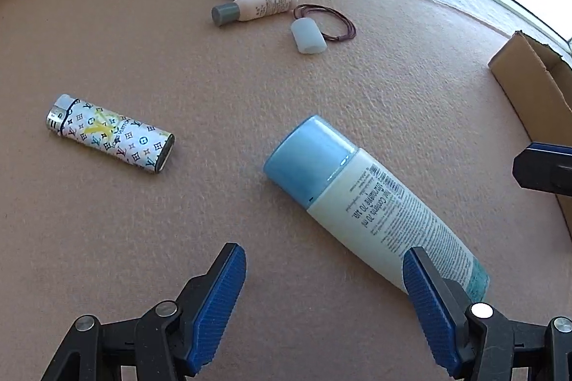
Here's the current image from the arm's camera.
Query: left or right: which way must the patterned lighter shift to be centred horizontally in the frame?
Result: right
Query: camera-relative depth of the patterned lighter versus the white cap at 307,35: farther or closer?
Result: closer
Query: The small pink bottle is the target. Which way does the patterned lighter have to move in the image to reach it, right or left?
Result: right
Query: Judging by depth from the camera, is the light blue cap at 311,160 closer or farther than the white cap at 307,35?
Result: closer
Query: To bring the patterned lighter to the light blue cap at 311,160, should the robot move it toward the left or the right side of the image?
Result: right
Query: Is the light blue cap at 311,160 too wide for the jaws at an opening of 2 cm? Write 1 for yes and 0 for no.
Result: 1
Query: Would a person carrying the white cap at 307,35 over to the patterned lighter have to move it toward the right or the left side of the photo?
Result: left
